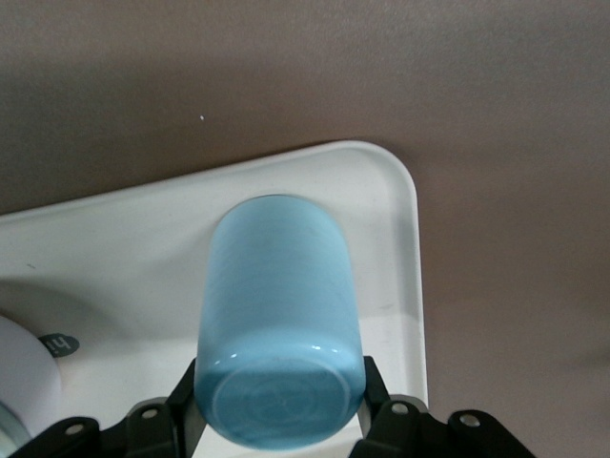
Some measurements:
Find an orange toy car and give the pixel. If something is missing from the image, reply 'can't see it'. can't see it
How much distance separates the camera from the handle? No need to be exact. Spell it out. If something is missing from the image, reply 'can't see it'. can't see it
